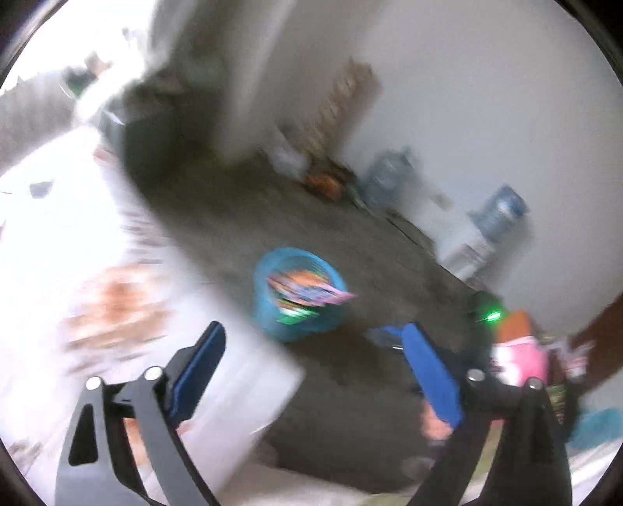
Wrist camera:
**Question:** Which object, the surface at x=488, y=276 or the blue round bin at x=268, y=311, has more distance to the camera?
[A] the blue round bin at x=268, y=311
[B] the surface at x=488, y=276
**Answer:** [B] the surface at x=488, y=276

**Question:** I want to know how far the surface at x=315, y=406 is from the camera.
[A] 637 mm
[B] 454 mm
**Answer:** [A] 637 mm

**Question:** For this photo, is the surface at x=167, y=281 or the surface at x=284, y=325 closer to the camera?
[A] the surface at x=284, y=325
[B] the surface at x=167, y=281
**Answer:** [B] the surface at x=167, y=281

**Question:** Does the surface at x=490, y=355 appear deeper in the image than the surface at x=282, y=64?
[A] No
[B] Yes
**Answer:** [A] No

